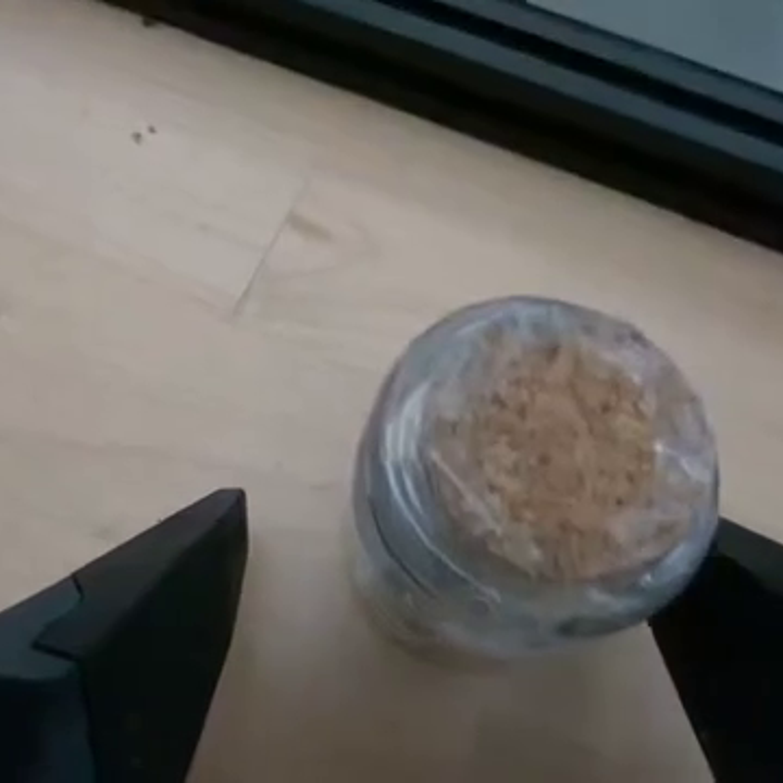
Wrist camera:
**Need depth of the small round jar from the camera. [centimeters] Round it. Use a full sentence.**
The small round jar sits 7 centimeters from the camera.

